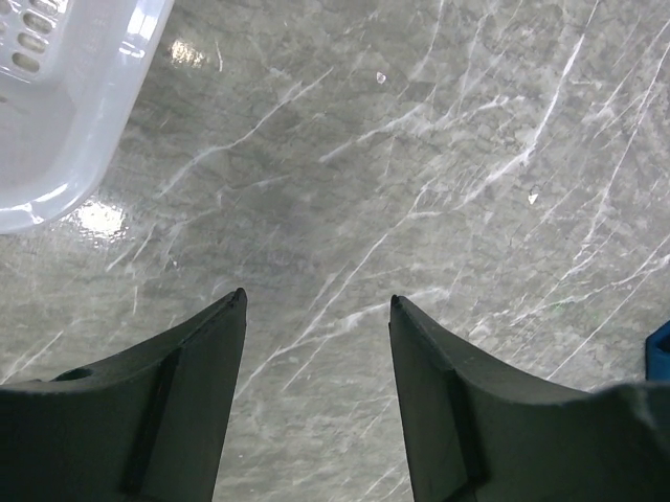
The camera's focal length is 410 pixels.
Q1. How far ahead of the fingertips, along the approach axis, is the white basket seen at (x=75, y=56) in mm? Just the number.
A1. 123

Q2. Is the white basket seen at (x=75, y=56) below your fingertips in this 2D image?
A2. no

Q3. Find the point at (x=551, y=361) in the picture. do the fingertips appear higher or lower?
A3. higher

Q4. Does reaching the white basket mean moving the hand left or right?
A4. left

